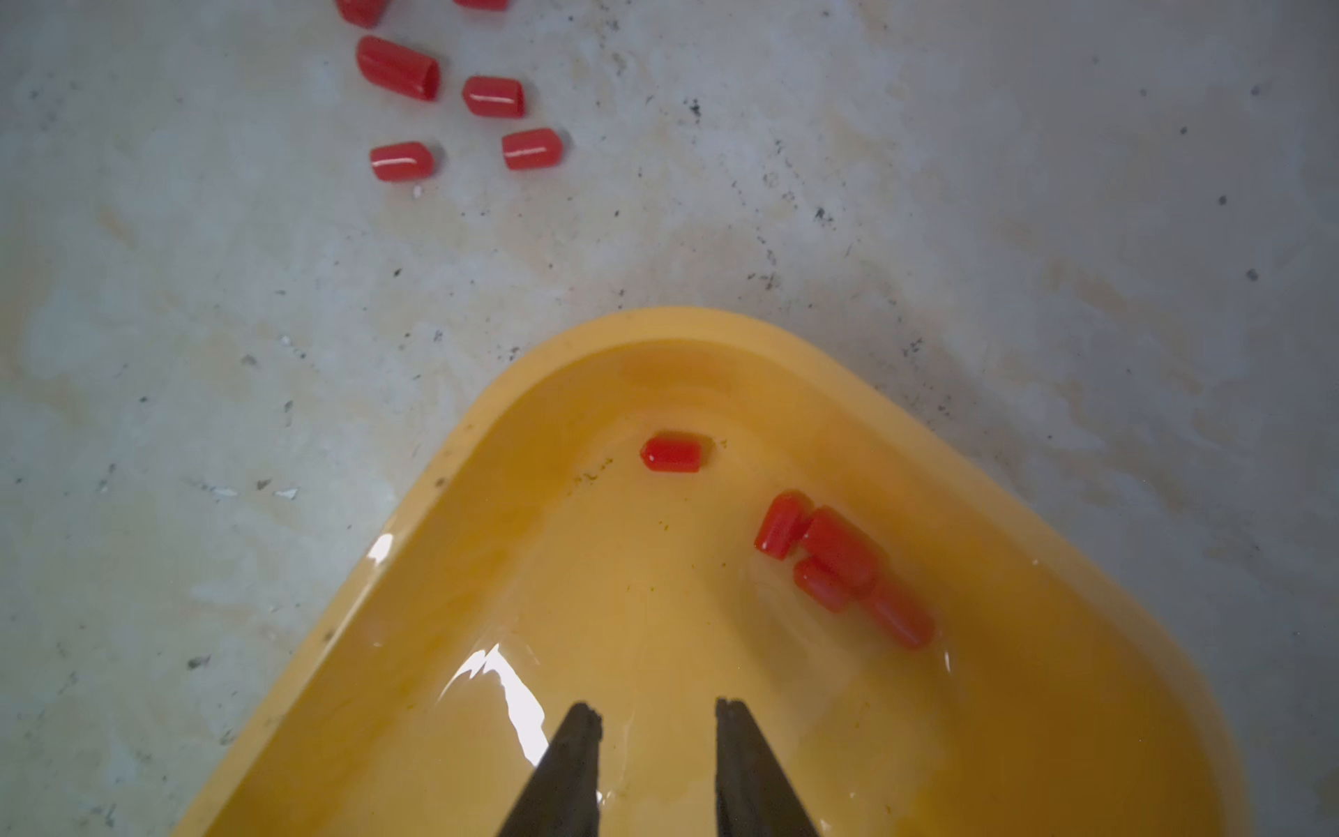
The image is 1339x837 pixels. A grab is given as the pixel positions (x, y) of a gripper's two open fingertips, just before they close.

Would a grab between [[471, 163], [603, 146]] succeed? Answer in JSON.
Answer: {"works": true}

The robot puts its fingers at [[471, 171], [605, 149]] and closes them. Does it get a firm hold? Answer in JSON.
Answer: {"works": true}

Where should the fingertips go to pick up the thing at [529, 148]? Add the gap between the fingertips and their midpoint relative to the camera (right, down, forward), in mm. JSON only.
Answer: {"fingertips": [[490, 164], [583, 146]], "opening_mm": 31, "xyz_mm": [-40, -87, 152]}

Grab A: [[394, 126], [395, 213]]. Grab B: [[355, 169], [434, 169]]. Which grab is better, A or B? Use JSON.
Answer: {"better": "A", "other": "slips"}

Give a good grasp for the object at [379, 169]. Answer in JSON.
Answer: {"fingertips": [[406, 131], [415, 204]]}

